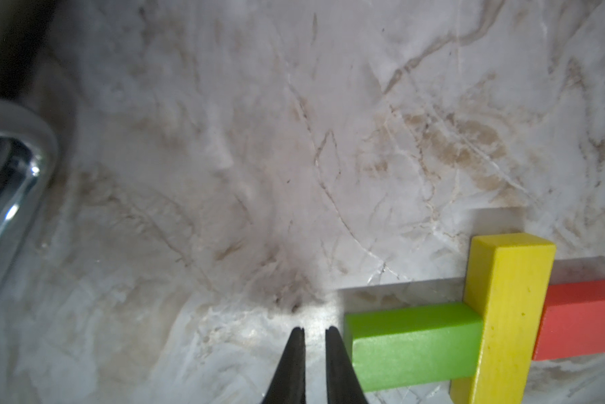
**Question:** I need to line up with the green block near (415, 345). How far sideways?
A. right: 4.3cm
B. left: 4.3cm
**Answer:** A

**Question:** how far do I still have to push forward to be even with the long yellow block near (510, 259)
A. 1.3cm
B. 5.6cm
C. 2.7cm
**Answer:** A

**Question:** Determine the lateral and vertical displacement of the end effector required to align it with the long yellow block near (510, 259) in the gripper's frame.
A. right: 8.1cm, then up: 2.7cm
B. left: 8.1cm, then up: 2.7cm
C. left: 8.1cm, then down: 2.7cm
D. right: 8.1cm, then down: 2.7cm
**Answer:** A

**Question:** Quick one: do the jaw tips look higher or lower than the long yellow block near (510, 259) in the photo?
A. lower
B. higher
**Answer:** A

